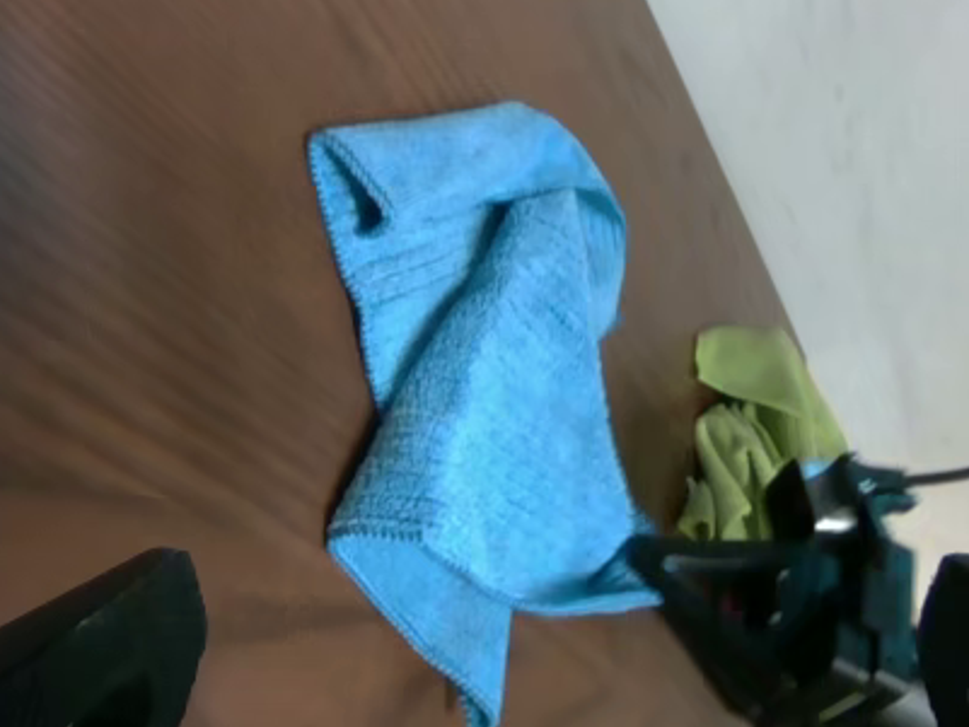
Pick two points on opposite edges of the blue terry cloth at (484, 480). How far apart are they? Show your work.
True size: about 23.9 cm
Edge pixels: (454, 113), (502, 686)
Apparent size = sqrt((502 - 454)^2 + (686 - 113)^2) = 575 px
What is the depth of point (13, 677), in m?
0.064
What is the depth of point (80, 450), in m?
0.189
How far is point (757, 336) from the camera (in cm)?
69.3
